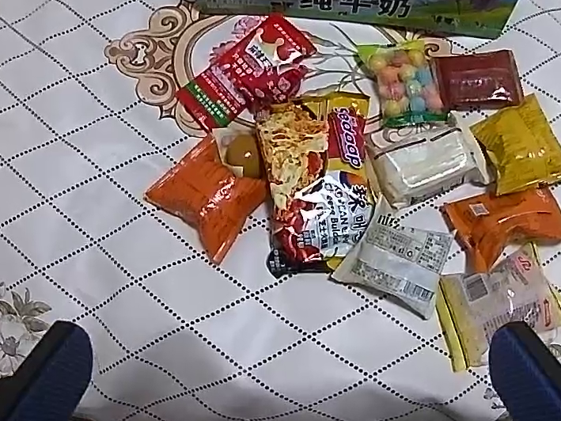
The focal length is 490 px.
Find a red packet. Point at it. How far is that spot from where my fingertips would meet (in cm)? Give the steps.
Where the fingertips would meet: pixel (285, 308), depth ≈ 13.1 cm
Red packet: pixel (259, 67), depth ≈ 50.4 cm
Ahead = object depth − fingertip depth = 50.4 − 13.1 = 37.3 cm
Right of the fingertips ≈ -2.8 cm
Down from the fingertips ≈ -15.4 cm
Distance = √(ahead² + right² + down²) = √(37.3² + (-2.8)² + (-15.4)²) = 40.5 cm
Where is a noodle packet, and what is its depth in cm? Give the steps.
Location: (308, 139)
Edge pixels: (311, 96), (326, 270)
Span in pixels = √((326 − 311)² + (270 − 96)²) = 175 px
Physical span ≈ 17.4 cm
Depth = focal length × physical span / span in pixels = 490 × 17.4 / 175 = 48.7 cm
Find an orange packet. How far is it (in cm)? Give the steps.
Location: (202, 192)
Edge pixels: (178, 163), (242, 226)
Span in pixels = √((242 − 178)² + (226 − 163)²) = 90 px
Physical span ≈ 8.9 cm
Depth = focal length × physical span / span in pixels = 490 × 8.9 / 90 = 48.5 cm
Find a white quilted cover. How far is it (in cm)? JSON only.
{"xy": [44, 125], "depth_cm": 46.9}
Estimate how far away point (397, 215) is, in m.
0.467
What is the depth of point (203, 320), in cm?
42.8
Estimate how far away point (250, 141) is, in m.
0.488
